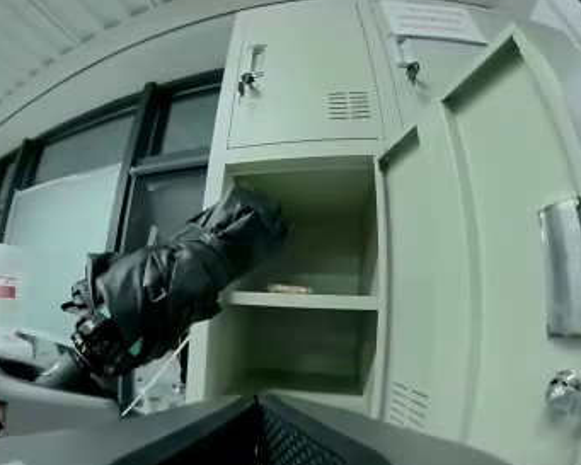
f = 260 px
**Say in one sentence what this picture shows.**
It shows a black-wrapped, arm-like object reaching towards an open compartment in a pale metal locker.

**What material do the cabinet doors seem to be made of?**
They seem to be made of painted metal.

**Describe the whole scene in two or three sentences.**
A pale greenish locker cabinet stands indoors with one tall door swung open to the right, showing two compartments and a small item on the divider between them. A bulky shape wrapped in crinkled black material extends from the left towards the upper compartment. Dark-framed window panels are behind it on the left, and a ridged white ceiling is overhead.

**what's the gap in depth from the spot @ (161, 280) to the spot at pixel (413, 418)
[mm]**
66

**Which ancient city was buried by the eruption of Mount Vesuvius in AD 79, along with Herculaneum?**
The city was Pompeii.

